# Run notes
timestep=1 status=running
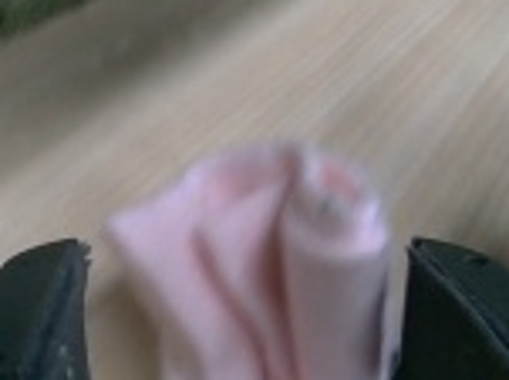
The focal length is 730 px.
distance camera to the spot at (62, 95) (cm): 15.3
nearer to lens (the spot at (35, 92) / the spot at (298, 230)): spot at (298, 230)
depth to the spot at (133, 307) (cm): 14.0
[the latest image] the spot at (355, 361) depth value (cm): 10.2
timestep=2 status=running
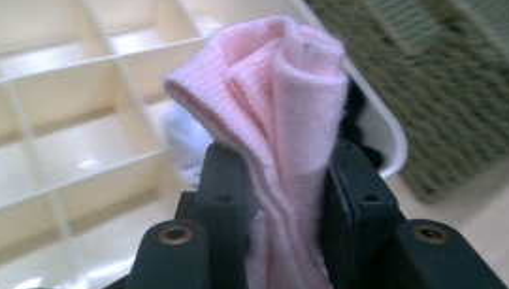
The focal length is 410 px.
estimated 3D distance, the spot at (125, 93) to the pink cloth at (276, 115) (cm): 16.5
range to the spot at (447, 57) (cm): 26.3
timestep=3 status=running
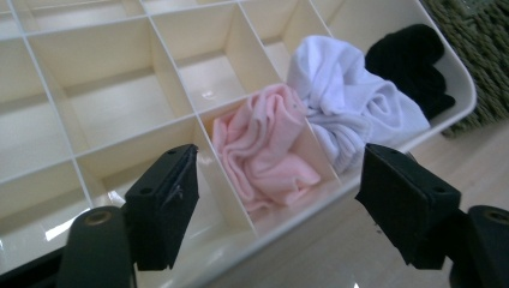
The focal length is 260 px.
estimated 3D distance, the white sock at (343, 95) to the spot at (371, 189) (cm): 8.9
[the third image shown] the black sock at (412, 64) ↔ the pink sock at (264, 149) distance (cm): 12.4
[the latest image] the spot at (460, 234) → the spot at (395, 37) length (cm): 15.2
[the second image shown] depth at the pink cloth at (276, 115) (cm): 8.7
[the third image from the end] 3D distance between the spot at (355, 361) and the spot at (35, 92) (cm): 8.7
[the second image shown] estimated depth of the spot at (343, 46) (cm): 32.7
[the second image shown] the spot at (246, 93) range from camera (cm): 8.6
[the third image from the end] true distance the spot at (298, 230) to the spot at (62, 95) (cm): 7.5
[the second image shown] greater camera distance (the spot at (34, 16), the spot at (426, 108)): spot at (426, 108)
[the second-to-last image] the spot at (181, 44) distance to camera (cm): 24.8
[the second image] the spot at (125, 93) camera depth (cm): 23.1
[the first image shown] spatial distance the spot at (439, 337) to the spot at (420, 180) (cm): 13.6
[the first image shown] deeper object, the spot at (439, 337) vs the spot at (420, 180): spot at (420, 180)
